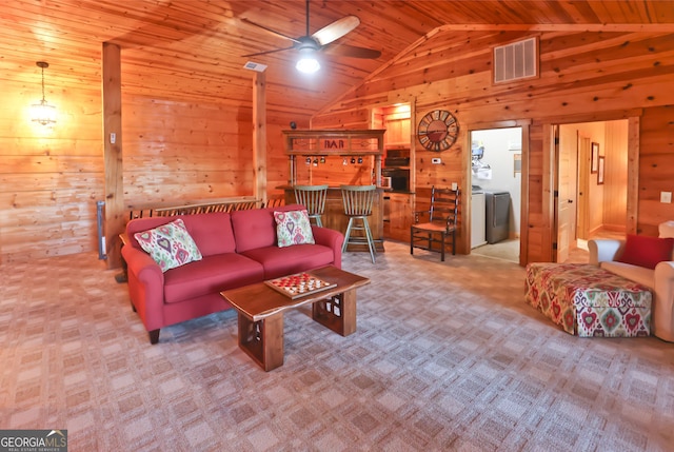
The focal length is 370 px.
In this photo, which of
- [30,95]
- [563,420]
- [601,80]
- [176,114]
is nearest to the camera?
[563,420]

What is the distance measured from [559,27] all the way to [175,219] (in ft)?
15.6

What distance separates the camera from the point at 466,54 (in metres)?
5.30

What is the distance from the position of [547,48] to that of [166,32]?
4.55 meters

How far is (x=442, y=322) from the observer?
10.3 feet

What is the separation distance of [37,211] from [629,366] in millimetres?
6973

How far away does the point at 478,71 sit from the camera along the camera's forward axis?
5.18 meters

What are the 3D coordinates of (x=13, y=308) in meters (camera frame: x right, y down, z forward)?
(-3.04, 0.77, 3.47)

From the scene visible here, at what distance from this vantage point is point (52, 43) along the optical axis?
420 centimetres

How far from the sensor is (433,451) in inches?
67.5

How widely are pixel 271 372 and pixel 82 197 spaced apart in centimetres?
500

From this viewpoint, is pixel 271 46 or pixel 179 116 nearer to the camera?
pixel 271 46

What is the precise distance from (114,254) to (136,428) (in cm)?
348

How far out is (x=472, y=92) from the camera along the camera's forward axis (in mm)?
5285

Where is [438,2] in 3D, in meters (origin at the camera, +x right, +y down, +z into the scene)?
(1.25, -2.75, 4.56)

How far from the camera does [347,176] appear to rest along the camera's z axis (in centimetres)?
760

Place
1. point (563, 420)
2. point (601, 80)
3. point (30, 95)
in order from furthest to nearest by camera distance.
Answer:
point (30, 95) → point (601, 80) → point (563, 420)

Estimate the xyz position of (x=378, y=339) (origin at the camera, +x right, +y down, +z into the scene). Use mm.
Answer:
(318, 870, 2832)

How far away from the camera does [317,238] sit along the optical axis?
13.5 ft

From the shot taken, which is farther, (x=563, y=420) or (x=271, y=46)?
(x=271, y=46)

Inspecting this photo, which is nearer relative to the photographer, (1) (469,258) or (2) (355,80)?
(1) (469,258)

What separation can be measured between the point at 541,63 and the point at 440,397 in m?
4.29

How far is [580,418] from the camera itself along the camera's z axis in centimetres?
193
